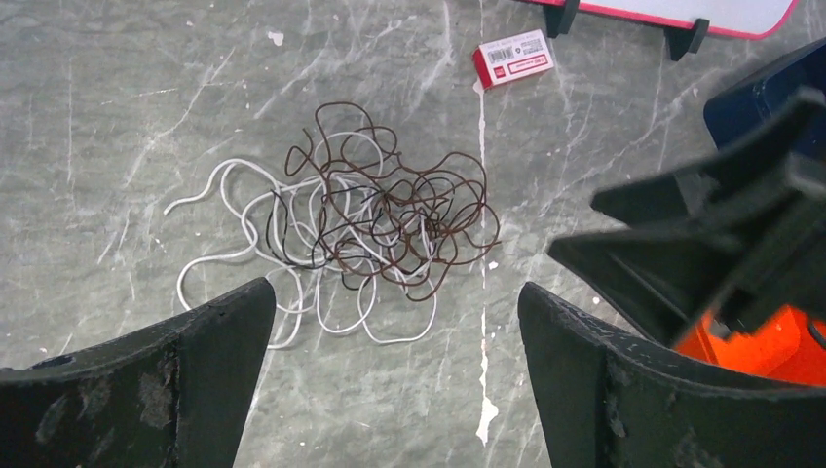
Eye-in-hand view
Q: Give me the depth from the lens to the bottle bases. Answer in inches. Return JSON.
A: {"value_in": null}
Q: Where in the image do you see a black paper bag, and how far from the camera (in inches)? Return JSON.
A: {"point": null, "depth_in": null}
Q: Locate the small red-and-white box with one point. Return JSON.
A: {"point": [513, 58]}
